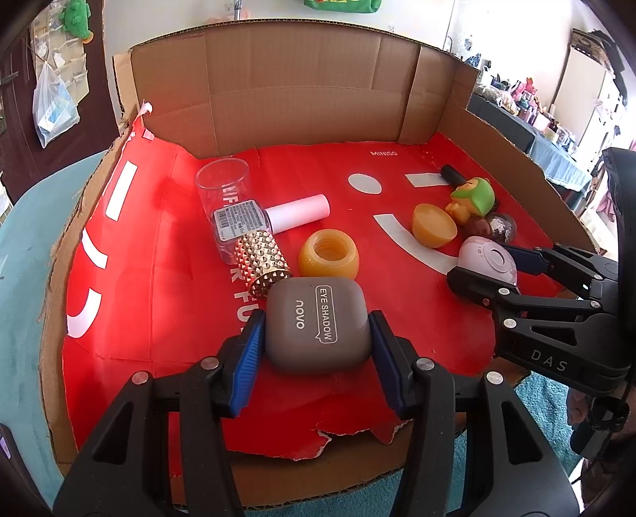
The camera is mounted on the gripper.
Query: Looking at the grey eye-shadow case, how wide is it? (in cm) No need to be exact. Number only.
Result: 5
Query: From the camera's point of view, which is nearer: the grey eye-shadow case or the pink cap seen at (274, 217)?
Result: grey eye-shadow case
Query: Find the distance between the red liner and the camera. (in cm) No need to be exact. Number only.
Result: 11
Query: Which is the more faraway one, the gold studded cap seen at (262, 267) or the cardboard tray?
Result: cardboard tray
